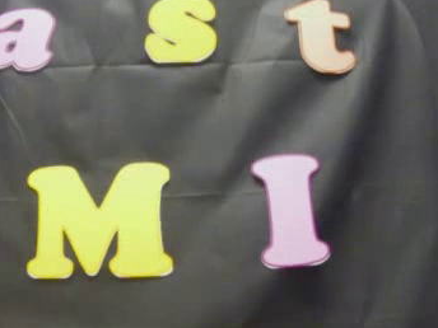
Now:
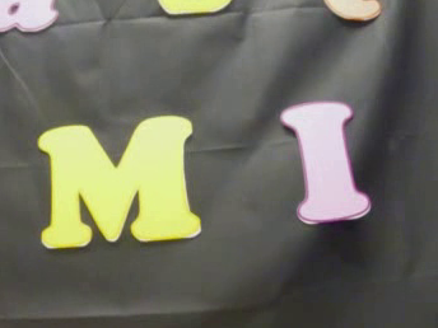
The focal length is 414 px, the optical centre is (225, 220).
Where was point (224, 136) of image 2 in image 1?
[199, 184]
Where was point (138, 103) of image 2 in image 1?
[121, 148]
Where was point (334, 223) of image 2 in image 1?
[295, 268]
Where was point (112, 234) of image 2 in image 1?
[92, 269]
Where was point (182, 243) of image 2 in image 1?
[155, 280]
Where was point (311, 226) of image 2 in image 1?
[274, 270]
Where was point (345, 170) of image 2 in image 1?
[308, 220]
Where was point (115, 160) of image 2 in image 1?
[97, 201]
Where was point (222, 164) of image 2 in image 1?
[195, 210]
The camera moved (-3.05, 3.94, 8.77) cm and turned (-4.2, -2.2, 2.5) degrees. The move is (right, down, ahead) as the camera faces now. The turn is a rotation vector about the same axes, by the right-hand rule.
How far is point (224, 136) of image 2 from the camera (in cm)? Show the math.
Same point in image 1: (199, 184)
Lens distortion: too large to triangulate
Depth ≈ 91.0 cm
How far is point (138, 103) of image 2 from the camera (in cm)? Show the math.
Same point in image 1: (121, 148)
Lens distortion: too large to triangulate
Depth ≈ 90.5 cm
